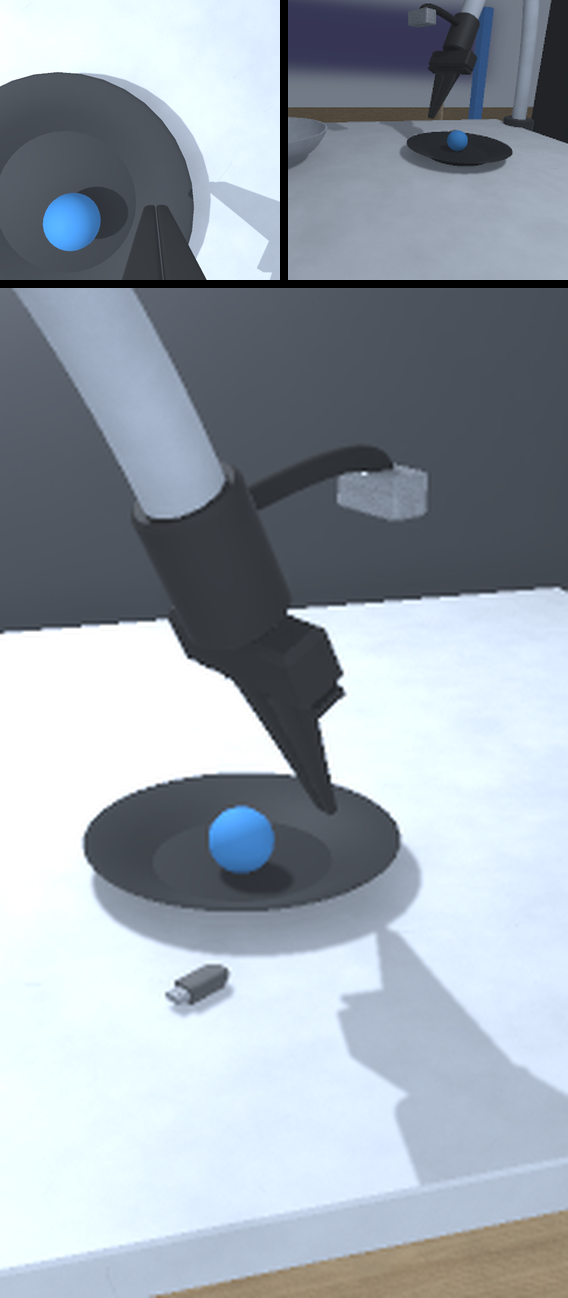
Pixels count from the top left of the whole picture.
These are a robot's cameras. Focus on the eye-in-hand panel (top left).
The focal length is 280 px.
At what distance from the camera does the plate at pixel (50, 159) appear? 8.7 inches
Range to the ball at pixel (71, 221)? 7.1 inches
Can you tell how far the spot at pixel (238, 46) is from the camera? 8.7 inches
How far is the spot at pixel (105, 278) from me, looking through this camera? 8.5 inches
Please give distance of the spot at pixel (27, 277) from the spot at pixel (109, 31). 8.0 inches
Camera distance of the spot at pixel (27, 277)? 8.5 inches
